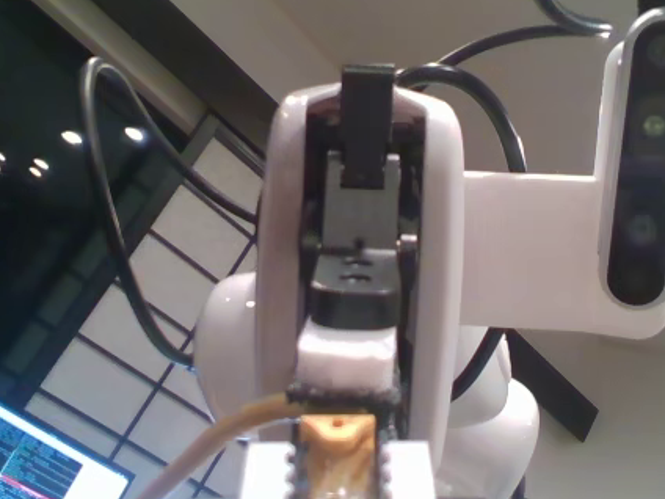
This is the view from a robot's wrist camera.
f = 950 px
Question: Is the gap between the camera and the surface at column 195, row 40 smaller than 510 cm? Write 1 for yes and 0 for no.
Answer: 1

Question: Is the gap between the camera and the surface at column 10, row 253 smaller than 200 cm? Write 1 for yes and 0 for no.
Answer: 0

Question: Is the gap between the camera and the surface at column 109, row 473 smaller than 400 cm? Write 1 for yes and 0 for no.
Answer: 1

